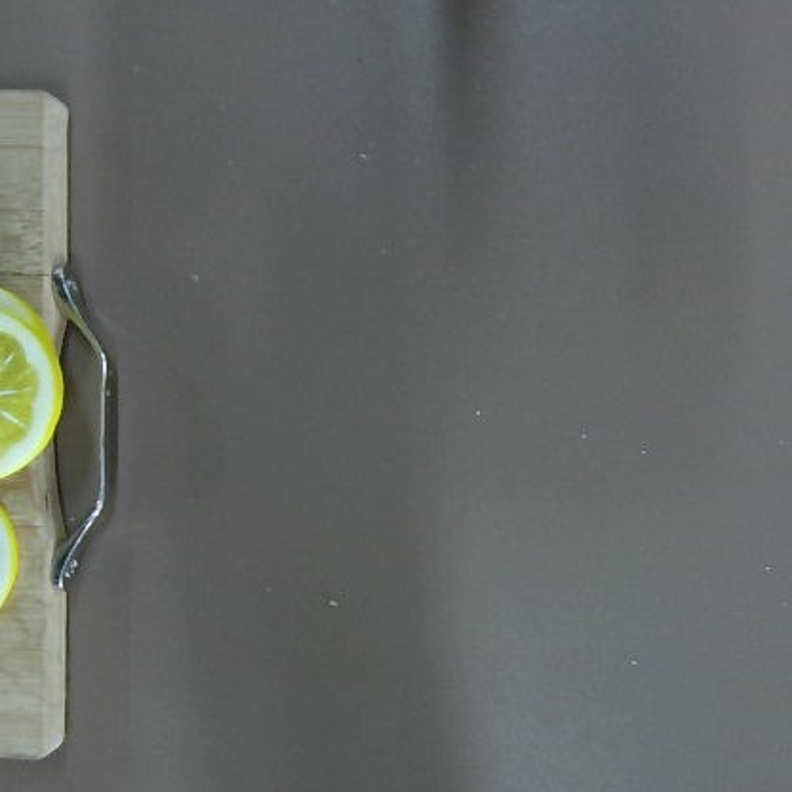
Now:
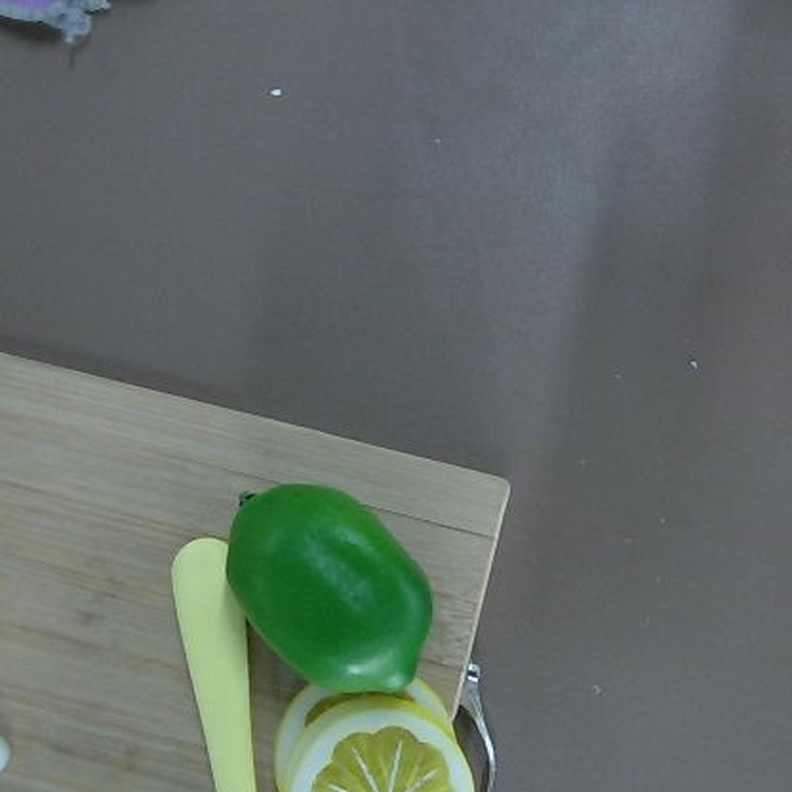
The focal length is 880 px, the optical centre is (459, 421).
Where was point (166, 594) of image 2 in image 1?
out of view
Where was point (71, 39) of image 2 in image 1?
out of view
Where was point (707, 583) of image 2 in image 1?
[274, 153]
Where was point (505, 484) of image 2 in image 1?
[45, 96]
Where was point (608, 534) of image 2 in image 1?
[172, 129]
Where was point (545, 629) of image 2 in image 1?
[134, 232]
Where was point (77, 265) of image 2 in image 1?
out of view
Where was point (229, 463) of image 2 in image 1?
out of view
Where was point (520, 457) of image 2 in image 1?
[74, 77]
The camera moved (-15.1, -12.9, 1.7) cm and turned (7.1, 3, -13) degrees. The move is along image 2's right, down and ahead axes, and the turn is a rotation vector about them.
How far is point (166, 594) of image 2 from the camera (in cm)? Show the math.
Match in image 1: out of view, so can't triangulate
Depth by eye ≈ 29.1 cm
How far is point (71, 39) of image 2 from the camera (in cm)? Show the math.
Match in image 1: out of view, so can't triangulate
Depth by eye ≈ 32.0 cm
